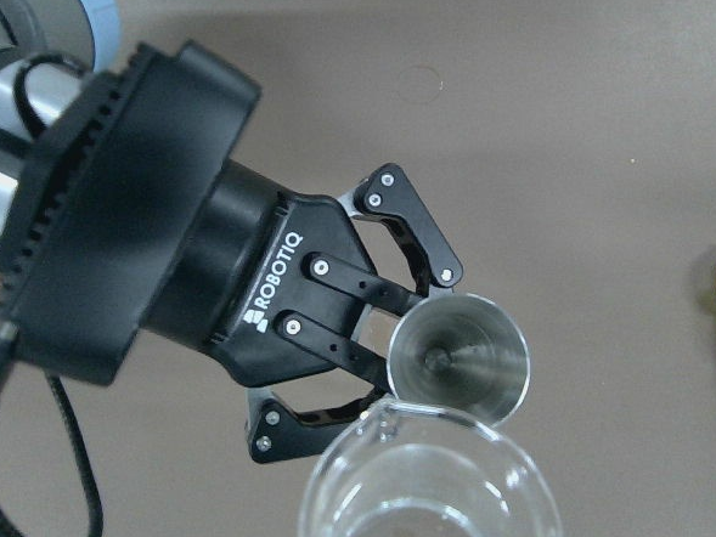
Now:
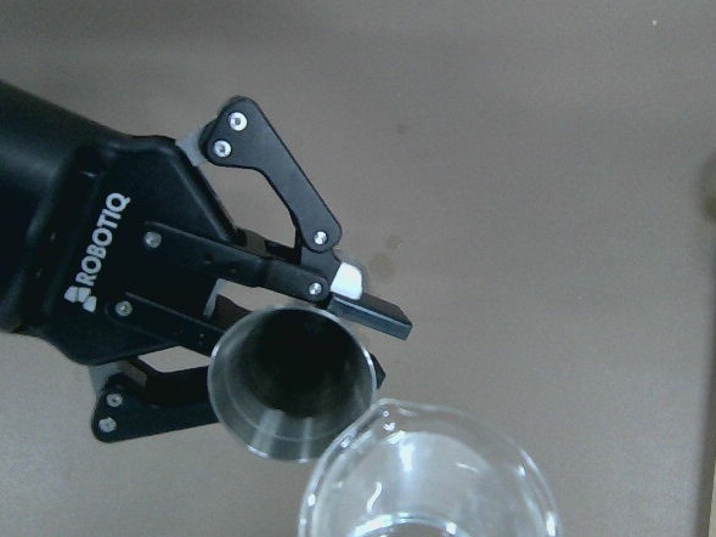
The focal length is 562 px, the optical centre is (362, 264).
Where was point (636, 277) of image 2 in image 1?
[649, 362]
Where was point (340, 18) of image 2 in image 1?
[384, 158]
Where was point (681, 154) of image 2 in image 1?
[670, 260]
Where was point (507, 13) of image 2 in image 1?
[517, 155]
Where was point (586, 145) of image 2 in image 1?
[592, 253]
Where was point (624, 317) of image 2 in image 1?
[643, 398]
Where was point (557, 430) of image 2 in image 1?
[597, 506]
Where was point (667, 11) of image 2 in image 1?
[643, 152]
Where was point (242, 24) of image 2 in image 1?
[304, 163]
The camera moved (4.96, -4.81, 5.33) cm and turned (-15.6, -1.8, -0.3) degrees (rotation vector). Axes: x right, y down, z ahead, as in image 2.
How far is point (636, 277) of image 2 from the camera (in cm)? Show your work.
Same point in image 1: (649, 362)
Lens distortion: small
Without the rotation = (649, 362) rotated by (15.6, 1.8, 0.3) degrees = (668, 210)
Shift in y = 210 - 277 = -67 px
Pixels from centre = 210 - 264 = -54 px
Depth = (focal length · move down - pixels from centre · move ahead) / shift = (562 · (-4.81) - (-54) · 5.33) / (-67) = (-2703.22 - (-287.82)) / (-67) = -2415.4 / (-67) = 36.1 cm
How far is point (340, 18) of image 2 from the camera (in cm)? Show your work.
Same point in image 1: (384, 158)
Lens distortion: small
Without the rotation = (384, 158) rotated by (15.6, 1.8, 0.3) degrees = (406, -14)
Shift in x = 406 - 340 = 66 px
Pixels from centre = 406 - 362 = 44 px
Depth = (focal length · move right - pixels from centre · move ahead) / shift = (562 · 4.96 - 44 · 5.33) / 66 = (2787.52 - 234.52) / 66 = 2553 / 66 = 38.7 cm
